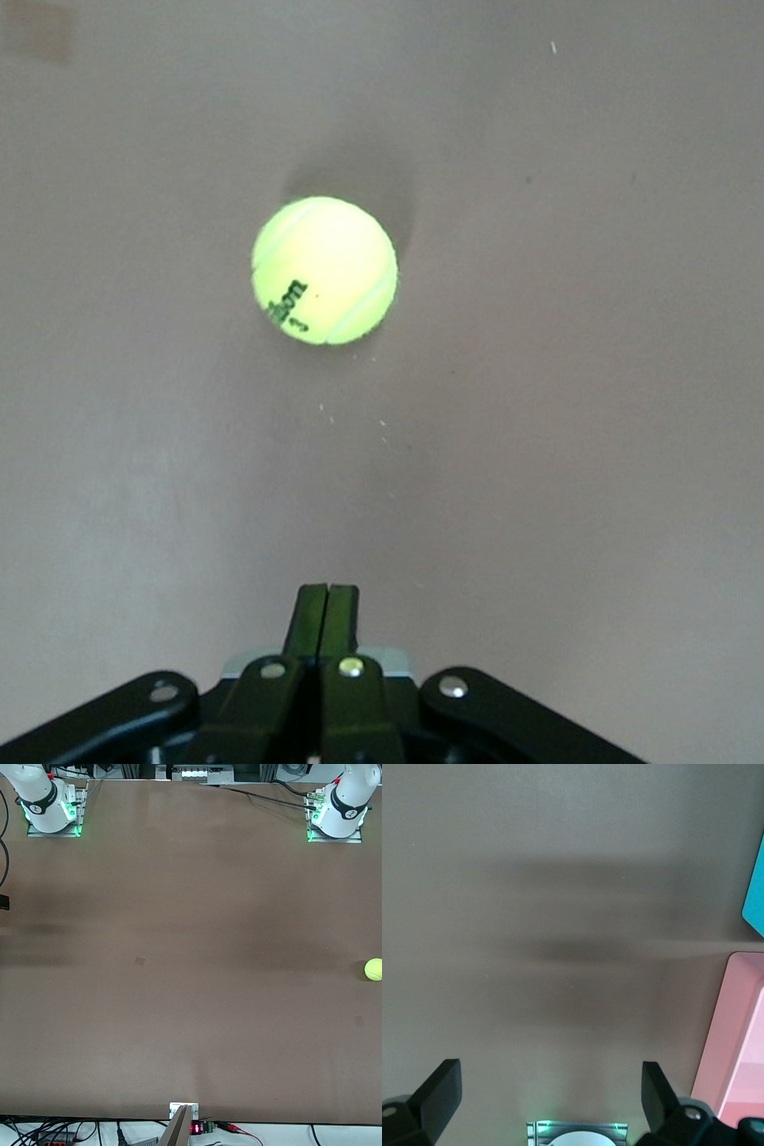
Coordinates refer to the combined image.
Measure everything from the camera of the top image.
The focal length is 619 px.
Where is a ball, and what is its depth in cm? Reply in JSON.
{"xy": [324, 271], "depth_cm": 26.7}
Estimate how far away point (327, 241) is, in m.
0.267
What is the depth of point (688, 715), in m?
0.455
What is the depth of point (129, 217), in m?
0.304
